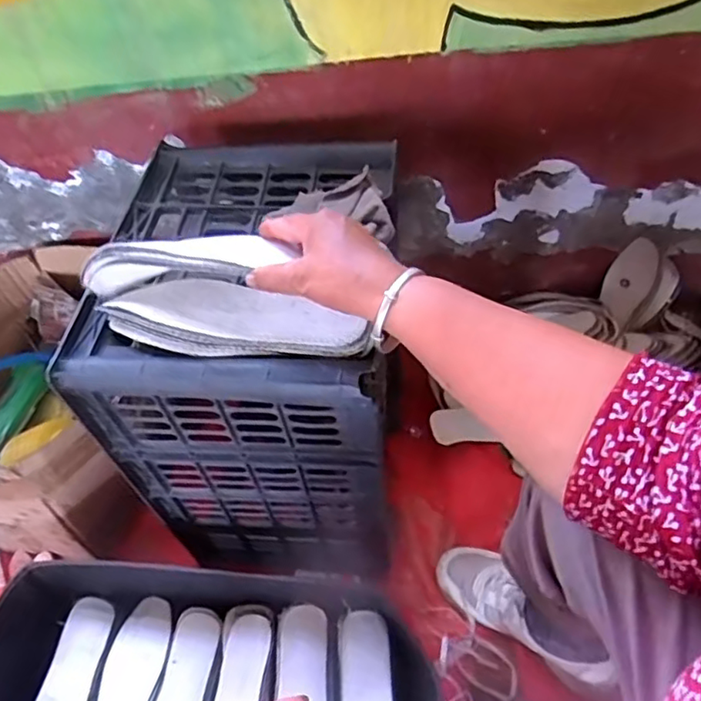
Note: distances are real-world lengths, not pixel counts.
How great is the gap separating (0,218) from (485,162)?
2.355 feet

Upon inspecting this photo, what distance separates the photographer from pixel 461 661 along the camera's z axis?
0.765 m

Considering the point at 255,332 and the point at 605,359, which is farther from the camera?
the point at 255,332

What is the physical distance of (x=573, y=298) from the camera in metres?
1.025

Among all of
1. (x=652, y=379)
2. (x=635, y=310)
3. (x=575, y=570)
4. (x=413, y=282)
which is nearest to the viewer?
(x=652, y=379)

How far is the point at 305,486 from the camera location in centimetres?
65.6

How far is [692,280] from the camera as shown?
1.060 m

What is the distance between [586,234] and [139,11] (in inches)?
27.96

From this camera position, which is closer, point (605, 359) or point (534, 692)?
point (605, 359)

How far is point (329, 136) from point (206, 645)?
0.668 metres

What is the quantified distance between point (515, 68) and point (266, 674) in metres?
0.778

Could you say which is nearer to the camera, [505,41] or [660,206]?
[505,41]

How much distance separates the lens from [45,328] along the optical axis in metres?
0.957

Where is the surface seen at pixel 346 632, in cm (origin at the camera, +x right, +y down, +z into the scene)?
(-0.5, 32.5, 69.6)

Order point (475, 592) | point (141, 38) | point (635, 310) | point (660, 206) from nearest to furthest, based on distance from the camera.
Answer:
1. point (141, 38)
2. point (475, 592)
3. point (660, 206)
4. point (635, 310)

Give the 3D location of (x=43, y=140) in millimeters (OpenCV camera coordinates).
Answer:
(-406, -278, 800)

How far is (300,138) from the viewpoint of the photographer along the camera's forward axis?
2.654 ft

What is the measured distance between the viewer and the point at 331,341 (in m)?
0.489

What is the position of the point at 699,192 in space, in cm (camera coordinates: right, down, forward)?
(52.4, -23.6, 90.6)

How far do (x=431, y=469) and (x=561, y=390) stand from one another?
0.601 meters

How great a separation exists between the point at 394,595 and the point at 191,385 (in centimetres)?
47.9

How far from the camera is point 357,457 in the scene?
581mm

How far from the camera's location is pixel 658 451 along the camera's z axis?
34.6 centimetres
